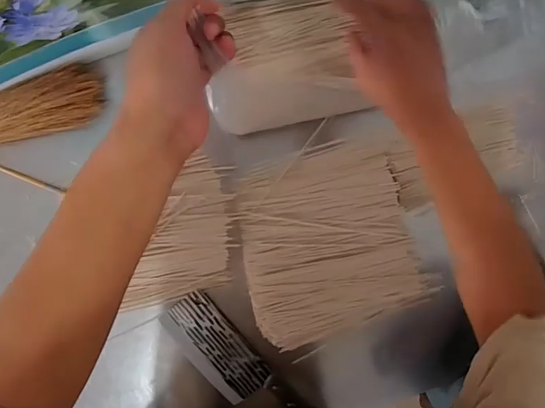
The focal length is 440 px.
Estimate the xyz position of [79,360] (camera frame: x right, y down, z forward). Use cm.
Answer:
(-13.8, 11.3, 28.0)

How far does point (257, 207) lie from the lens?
0.656 meters

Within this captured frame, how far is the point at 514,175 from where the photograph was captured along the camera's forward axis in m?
0.718

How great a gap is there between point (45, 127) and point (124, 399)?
1.595 ft

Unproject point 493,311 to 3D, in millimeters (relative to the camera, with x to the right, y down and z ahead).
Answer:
(226, 103, 393)

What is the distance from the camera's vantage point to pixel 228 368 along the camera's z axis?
2.144ft

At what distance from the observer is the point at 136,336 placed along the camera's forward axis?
67.9cm

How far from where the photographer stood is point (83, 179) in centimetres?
26.1

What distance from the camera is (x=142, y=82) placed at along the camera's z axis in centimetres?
26.3

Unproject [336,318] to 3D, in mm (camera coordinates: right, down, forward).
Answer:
(103, 179, 670)

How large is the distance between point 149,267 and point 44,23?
0.396m

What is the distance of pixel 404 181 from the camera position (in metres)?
0.671

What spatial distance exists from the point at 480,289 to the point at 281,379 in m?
0.382

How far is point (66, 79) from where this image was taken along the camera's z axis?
57.9 cm

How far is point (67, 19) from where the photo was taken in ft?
1.530
